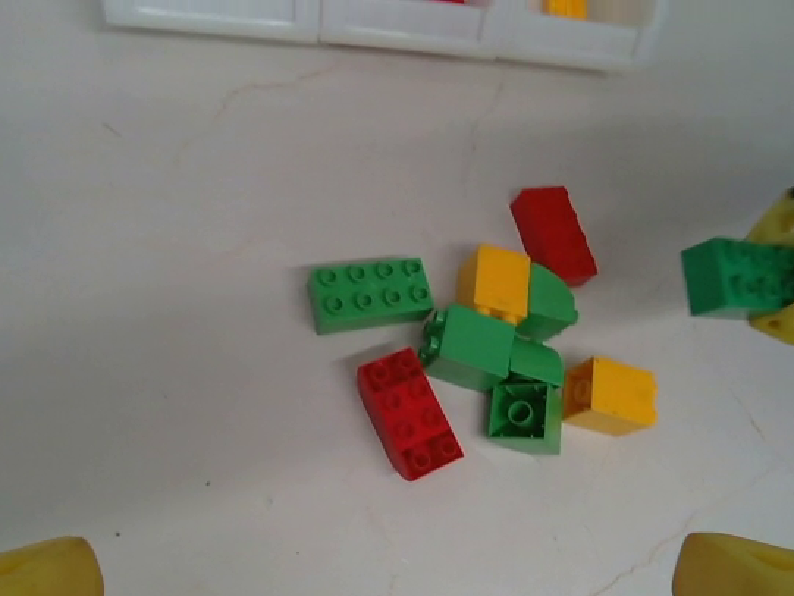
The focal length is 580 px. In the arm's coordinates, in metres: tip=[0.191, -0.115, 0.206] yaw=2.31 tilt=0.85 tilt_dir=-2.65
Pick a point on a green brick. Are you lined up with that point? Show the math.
Green brick: at (386, 292)
Spot straight below the gripper: (276, 570)
Gap right in the image ≈ 0.048 m
Gap up in the image ≈ 0.137 m
Image right, in the arm's axes = (cos(yaw), sin(yaw)) = (cos(2.31), sin(2.31)) = (-0.674, 0.739)
Image up, in the arm's axes = (-sin(yaw), cos(yaw)) = (-0.739, -0.674)
Move = gap right · image right + gap up · image up = 0.048 · (-0.674, 0.739) + 0.137 · (-0.739, -0.674) = (-0.134, -0.057) m
Target = tip + move = (0.191, -0.115) + (-0.134, -0.057) = (0.057, -0.172) m
Length of the move = √((-0.134)² + (-0.057)²) = 0.146 m
Lined up (within 0.02 m)? 0.146 ≥ 0.02, so no
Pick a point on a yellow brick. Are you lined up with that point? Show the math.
Yellow brick: at (495, 275)
Spot straight below the gripper: (276, 570)
Gap right in the image ≈ 0.108 m
Gap up in the image ≈ 0.151 m
Image right, in the arm's axes = (cos(yaw), sin(yaw)) = (cos(2.31), sin(2.31)) = (-0.674, 0.739)
Image up, in the arm's axes = (-sin(yaw), cos(yaw)) = (-0.739, -0.674)
Move = gap right · image right + gap up · image up = 0.108 · (-0.674, 0.739) + 0.151 · (-0.739, -0.674) = (-0.184, -0.022) m
Target = tip + move = (0.191, -0.115) + (-0.184, -0.022) = (0.007, -0.137) m
Length of the move = √((-0.184)² + (-0.022)²) = 0.185 m
Lined up (within 0.02 m)? 0.185 ≥ 0.02, so no
